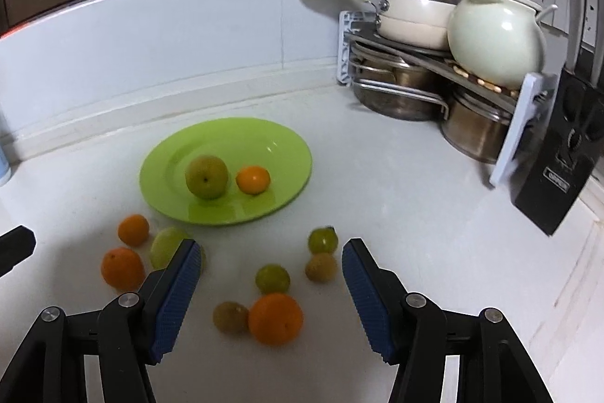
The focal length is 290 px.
2 inches of clearance, enough for the small orange at (253, 178)? Reply YES or NO. YES
what depth is the yellow-green fruit at (320, 269) at
Report lengths in inches. No need to be exact. 9 inches
